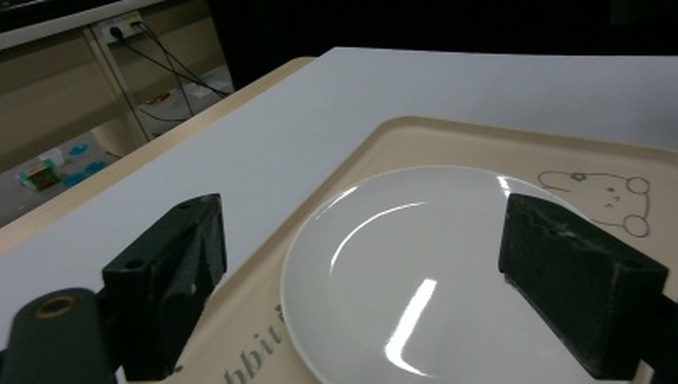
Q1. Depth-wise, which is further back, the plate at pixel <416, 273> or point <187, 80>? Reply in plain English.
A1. It would be point <187, 80>.

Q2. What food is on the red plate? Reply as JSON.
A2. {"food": null, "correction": "The plate is white, not red, and it looks empty."}

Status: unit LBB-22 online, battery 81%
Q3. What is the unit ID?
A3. It's LBB-22.

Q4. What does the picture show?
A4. It shows a robot gripper's dark fingers over an empty white plate on a beige tray.

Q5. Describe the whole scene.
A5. A shiny white plate sits on a beige tray with a line-drawn animal and some lettering, on a pale table. Two dark gripper fingers reach in from the left and right. Beyond the table's edge, cables hang from an outlet and some blue and green items lie lower down.

